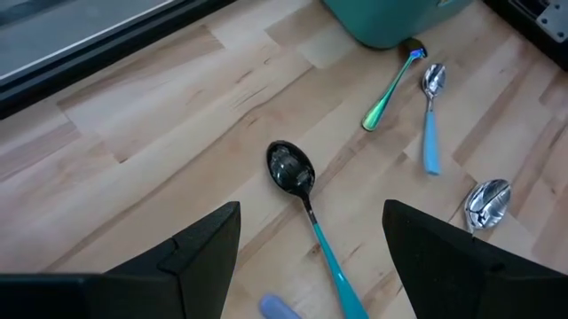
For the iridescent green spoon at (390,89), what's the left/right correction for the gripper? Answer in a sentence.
The left/right gap between the gripper fingers and the iridescent green spoon at (390,89) measures 11.3 cm right.

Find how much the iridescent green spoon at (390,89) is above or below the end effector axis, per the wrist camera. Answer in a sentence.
To bring the jaws onto the iridescent green spoon at (390,89) vertically in the wrist view, the gripper should travel 2.1 cm up.

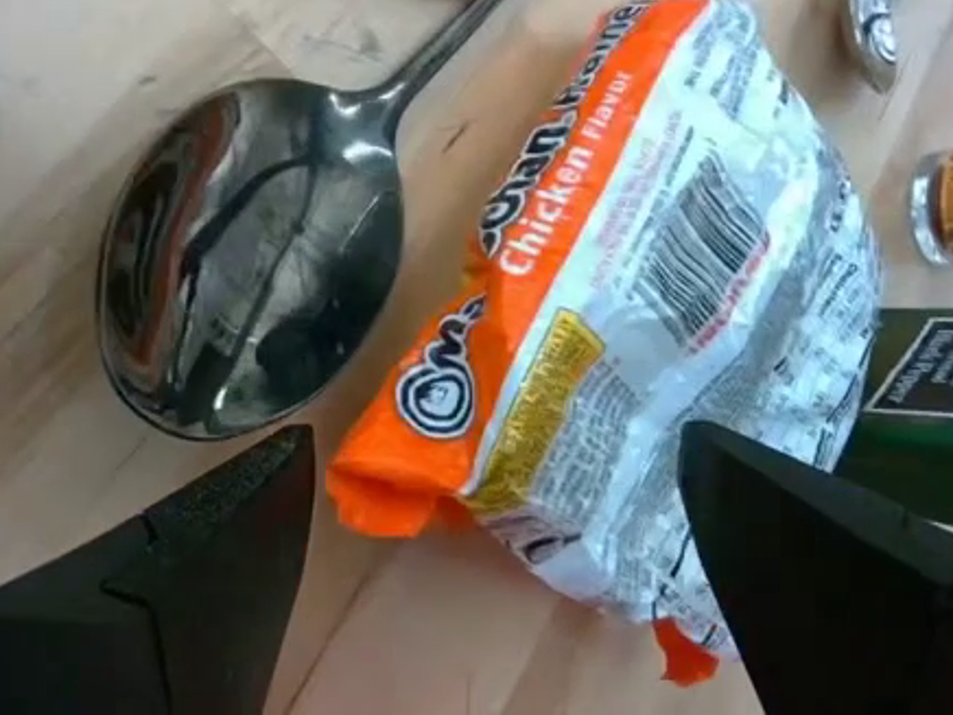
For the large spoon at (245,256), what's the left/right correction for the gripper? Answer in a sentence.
The left/right gap between the gripper fingers and the large spoon at (245,256) measures 3.5 cm left.

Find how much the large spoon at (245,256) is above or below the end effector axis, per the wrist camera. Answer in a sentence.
To bring the jaws onto the large spoon at (245,256) vertically in the wrist view, the gripper should travel 3.3 cm up.

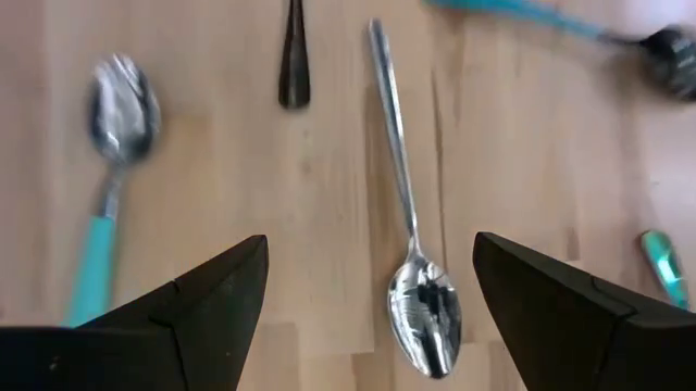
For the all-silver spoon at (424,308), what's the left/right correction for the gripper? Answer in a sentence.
The left/right gap between the gripper fingers and the all-silver spoon at (424,308) measures 3.1 cm right.

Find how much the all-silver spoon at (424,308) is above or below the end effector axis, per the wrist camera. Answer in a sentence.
To bring the jaws onto the all-silver spoon at (424,308) vertically in the wrist view, the gripper should travel 6.9 cm down.

